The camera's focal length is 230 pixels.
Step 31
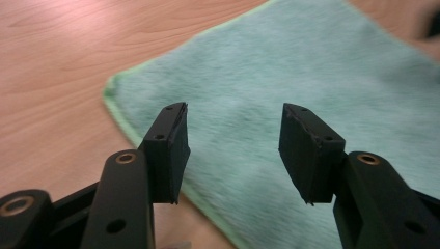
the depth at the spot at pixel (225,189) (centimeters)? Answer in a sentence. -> In camera coordinates, the spot at pixel (225,189) has a depth of 13.0 cm.
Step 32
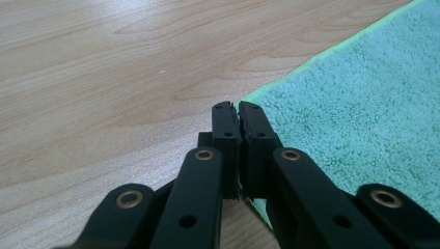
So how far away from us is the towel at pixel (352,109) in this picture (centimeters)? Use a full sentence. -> The camera's distance to the towel at pixel (352,109) comes out to 13.1 cm.
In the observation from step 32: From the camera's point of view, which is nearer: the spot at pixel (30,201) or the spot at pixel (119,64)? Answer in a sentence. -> Out of the spot at pixel (30,201) and the spot at pixel (119,64), closest to the camera is the spot at pixel (30,201).
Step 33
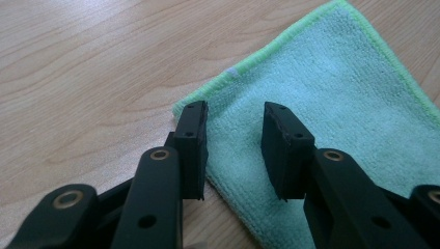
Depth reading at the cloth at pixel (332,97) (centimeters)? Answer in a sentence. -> The distance between the lens and the cloth at pixel (332,97) is 11.8 cm.
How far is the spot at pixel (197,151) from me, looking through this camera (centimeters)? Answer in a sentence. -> The spot at pixel (197,151) has a depth from the camera of 7.6 cm.
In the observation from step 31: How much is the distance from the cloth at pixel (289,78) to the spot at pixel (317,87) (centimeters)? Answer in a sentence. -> Measured in 3D, the distance from the cloth at pixel (289,78) to the spot at pixel (317,87) is 2.3 cm.
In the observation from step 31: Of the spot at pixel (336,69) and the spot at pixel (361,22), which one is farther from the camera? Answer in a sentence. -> Of the pair the spot at pixel (361,22) and the spot at pixel (336,69), the one farther out is the spot at pixel (361,22).
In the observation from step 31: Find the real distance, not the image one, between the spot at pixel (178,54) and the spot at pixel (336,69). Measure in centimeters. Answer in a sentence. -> From the spot at pixel (178,54) to the spot at pixel (336,69) it is 13.3 cm.
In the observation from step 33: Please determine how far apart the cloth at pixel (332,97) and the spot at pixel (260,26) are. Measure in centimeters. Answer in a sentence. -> The distance separating the cloth at pixel (332,97) and the spot at pixel (260,26) is roughly 6.6 cm.
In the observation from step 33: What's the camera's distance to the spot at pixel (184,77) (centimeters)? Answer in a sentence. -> The picture puts the spot at pixel (184,77) at a depth of 12.4 cm.
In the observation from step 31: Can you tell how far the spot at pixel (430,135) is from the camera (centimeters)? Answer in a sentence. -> The range from the camera to the spot at pixel (430,135) is 17.3 cm.
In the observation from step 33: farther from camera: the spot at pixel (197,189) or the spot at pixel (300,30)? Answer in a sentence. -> Between the spot at pixel (300,30) and the spot at pixel (197,189), the one that lies farther from the camera is the spot at pixel (300,30).
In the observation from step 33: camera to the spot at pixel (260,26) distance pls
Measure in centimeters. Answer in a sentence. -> The range from the camera to the spot at pixel (260,26) is 14.5 cm.
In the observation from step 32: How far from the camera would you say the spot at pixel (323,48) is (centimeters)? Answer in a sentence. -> The spot at pixel (323,48) appears at a camera distance of 14.9 cm.
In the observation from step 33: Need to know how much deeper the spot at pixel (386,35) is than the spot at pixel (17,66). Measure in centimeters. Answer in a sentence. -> Behind the spot at pixel (17,66), at a greater camera distance, sits the spot at pixel (386,35), by 4.1 cm.
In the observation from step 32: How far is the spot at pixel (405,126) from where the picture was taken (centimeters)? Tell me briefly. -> The spot at pixel (405,126) sits 13.1 cm from the camera.
